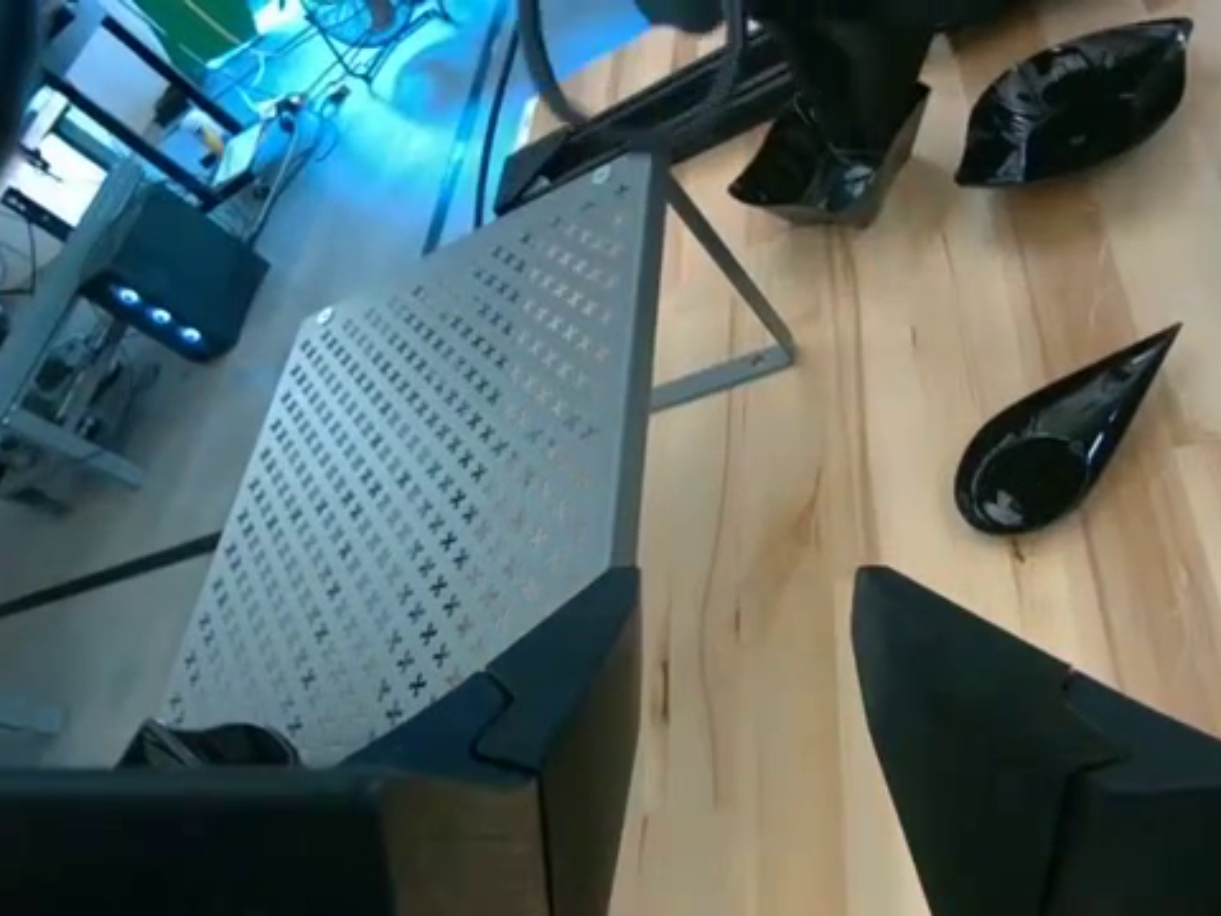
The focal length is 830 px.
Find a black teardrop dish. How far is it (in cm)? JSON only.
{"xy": [1062, 436], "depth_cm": 30.0}
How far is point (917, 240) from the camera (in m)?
0.405
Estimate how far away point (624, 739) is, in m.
0.090
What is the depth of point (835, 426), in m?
0.379
